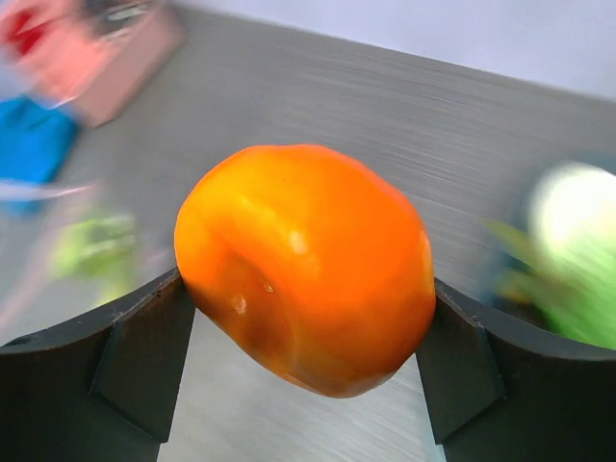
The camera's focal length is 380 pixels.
[request] Between the spot at pixel (106,273) and the orange at pixel (308,265), what's closest to the camera?
[reply] the orange at pixel (308,265)
[request] Between the spot at pixel (273,408) and the spot at pixel (134,137), what's closest to the camera?
[reply] the spot at pixel (273,408)
[request] Between the spot at pixel (319,244) and the spot at pixel (6,311), what's closest to the camera?
[reply] the spot at pixel (319,244)
[request] Between the spot at pixel (415,161) and the spot at pixel (319,372), what's closest to the camera?
[reply] the spot at pixel (319,372)
[request] Any idea how far the spot at pixel (106,273) is from the orange at pixel (308,265)? I need it in cm.
[reply] 58.4 cm
[request] how far between the spot at pixel (134,137) and the spot at pixel (6,311)
I need it in cm.
[reply] 35.2 cm
[request] Taking depth into account, what's the distance between the spot at pixel (273,408) and the spot at pixel (319,244)? I need it in cm.
[reply] 43.2 cm
